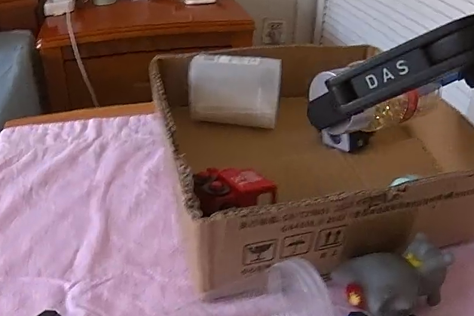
closest to lens, the white container seen at (230, 88) or the cardboard box ... cardboard box
the grey toy animal distance from lens (millimeters) ... 248
width (the white container seen at (230, 88)) (millimeters) ... 83
the wooden nightstand camera distance (millimeters) ... 873
